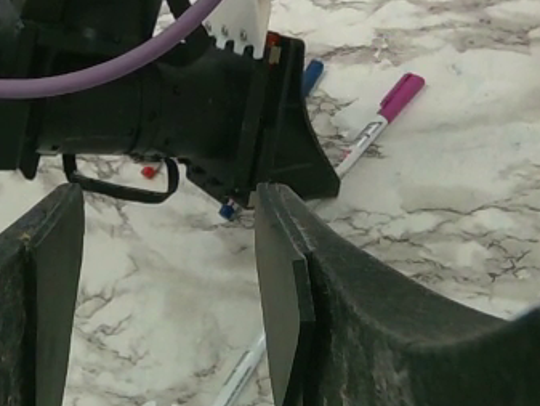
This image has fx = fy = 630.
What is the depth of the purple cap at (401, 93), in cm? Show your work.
Actual size ≈ 3.9 cm
Endpoints: (382, 116), (418, 75)
Size in pixels = sqrt((418 - 382)^2 + (116 - 75)^2) = 55 px
Depth = focal length * actual size / size in pixels = 630 * 3.9 / 55 = 44.7 cm
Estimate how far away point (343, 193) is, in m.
0.421
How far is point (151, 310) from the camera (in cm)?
43.4
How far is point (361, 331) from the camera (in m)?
0.064
